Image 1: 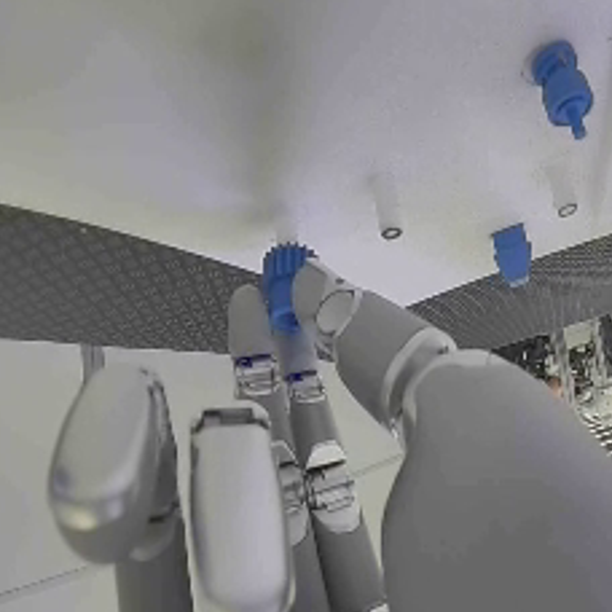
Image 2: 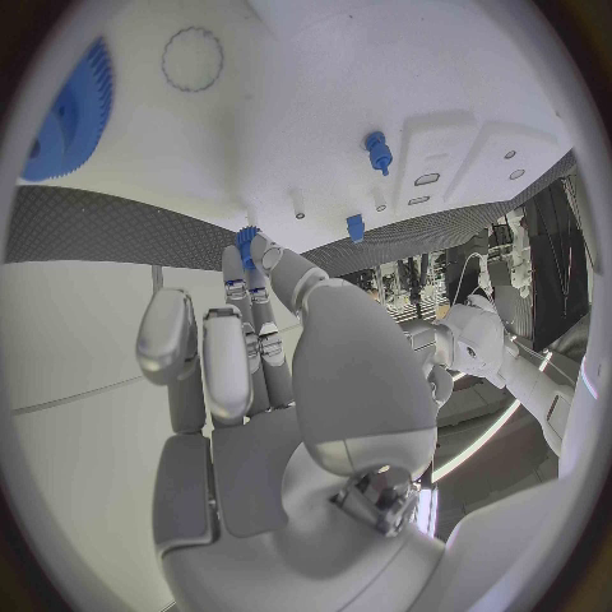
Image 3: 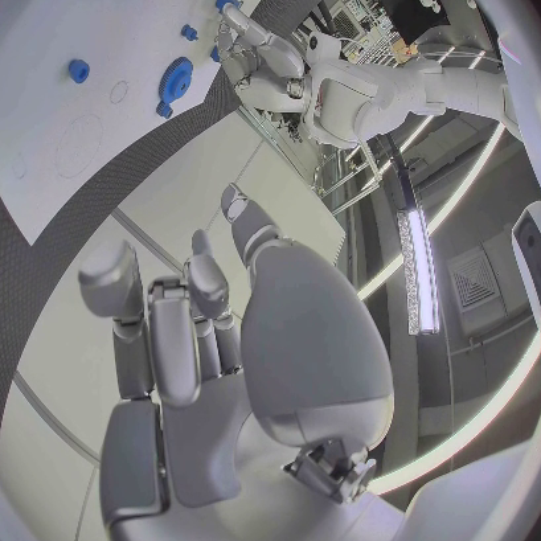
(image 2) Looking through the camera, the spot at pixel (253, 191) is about 12.3cm away.
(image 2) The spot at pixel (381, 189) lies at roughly 14.5cm from the camera.
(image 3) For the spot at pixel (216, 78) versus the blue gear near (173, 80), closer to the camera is the blue gear near (173, 80).
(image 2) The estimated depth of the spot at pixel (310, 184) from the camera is 12.9cm.
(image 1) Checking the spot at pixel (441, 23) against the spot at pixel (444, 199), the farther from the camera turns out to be the spot at pixel (444, 199).
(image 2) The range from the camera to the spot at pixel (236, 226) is 16.8cm.
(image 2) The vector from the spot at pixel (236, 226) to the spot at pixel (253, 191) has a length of 5.4cm.
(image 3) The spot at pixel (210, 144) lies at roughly 113.4cm from the camera.
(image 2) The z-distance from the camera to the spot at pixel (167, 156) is 6.6cm.
